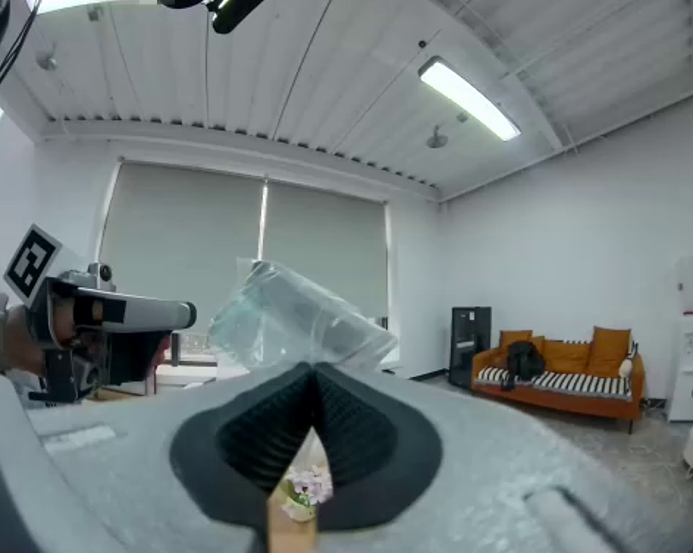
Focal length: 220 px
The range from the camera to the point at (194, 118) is 1.67 m.
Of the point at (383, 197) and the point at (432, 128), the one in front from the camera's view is the point at (432, 128).
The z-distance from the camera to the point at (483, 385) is 2.24 m.
